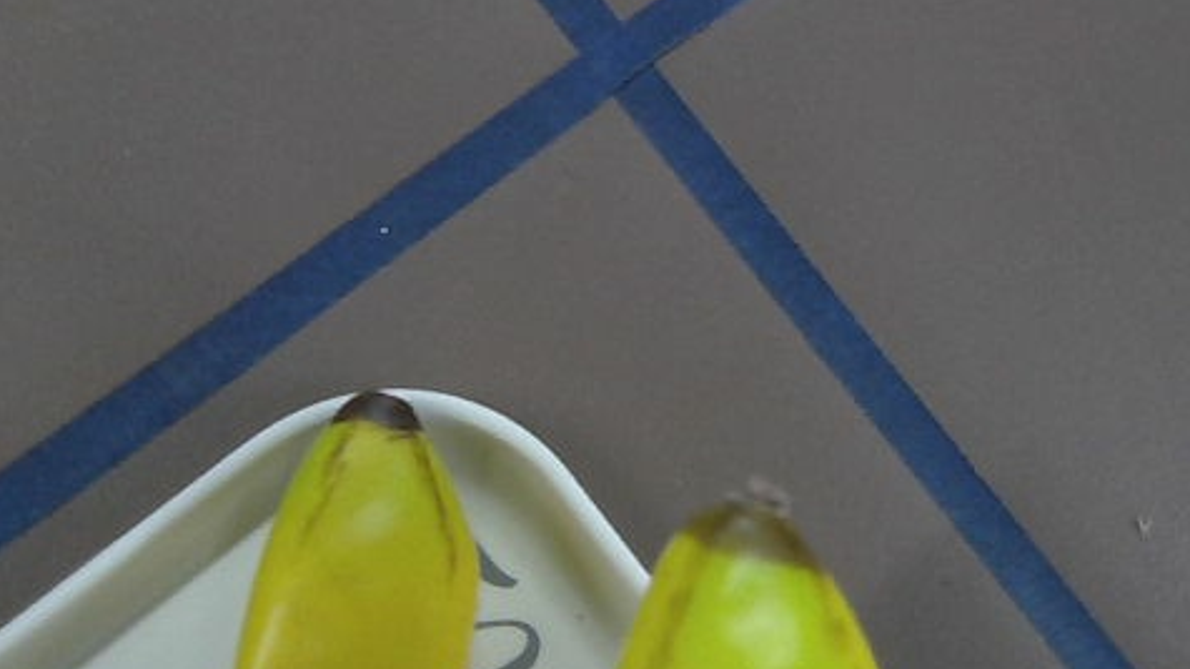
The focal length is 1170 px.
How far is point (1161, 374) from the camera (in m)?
0.220
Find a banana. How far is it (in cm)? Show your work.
Pixel: (364, 597)
Endpoints: (249, 599), (468, 635)
Size in the image = sqrt((468 - 249)^2 + (635 - 599)^2) = 222 px
True size: about 2.9 cm
Depth = focal length * true size / size in the image = 1170 * 2.9 / 222 = 15.3 cm
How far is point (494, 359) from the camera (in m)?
0.198
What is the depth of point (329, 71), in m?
0.201
